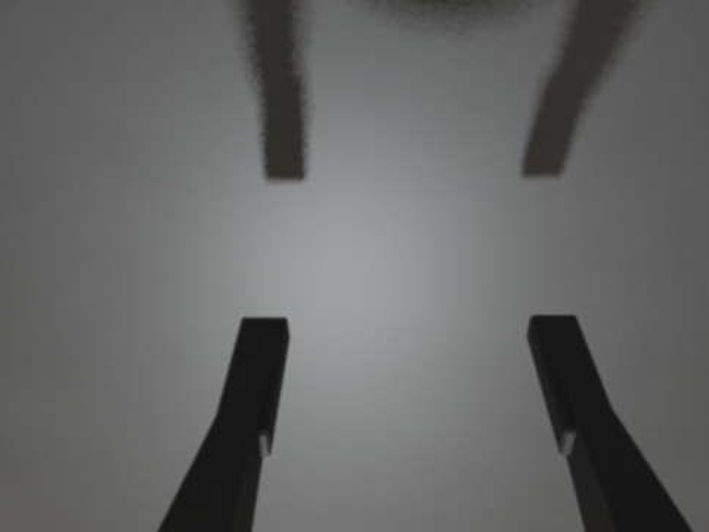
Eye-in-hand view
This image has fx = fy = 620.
From the camera, how far is the point at column 180, row 359?
Answer:
18.4cm
Can you tell how much farther the camera is from the point at column 432, row 517 than from the point at column 138, row 43?
Answer:
9.0cm
Could you check if the point at column 489, row 510 is closer to the camera than 40cm? True or false?
Answer:
true
Estimate the camera's range to the point at column 359, row 164.
Answer:
14.8cm
Let me know the depth of the point at column 330, row 285.
Answer:
16.8cm
How far is the point at column 138, row 43 from the point at column 365, row 49?
Answer:
4.9cm
Please tell me the depth of the point at column 365, row 49 as seen from the camera.
Answer:
13.3cm
